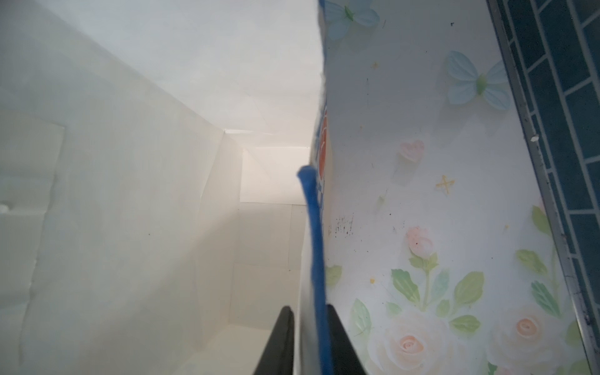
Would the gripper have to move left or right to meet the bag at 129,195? Going by the photo, left.
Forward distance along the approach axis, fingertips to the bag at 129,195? Close to 9.7 cm.
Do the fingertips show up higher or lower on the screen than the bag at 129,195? The fingertips are lower in the frame.
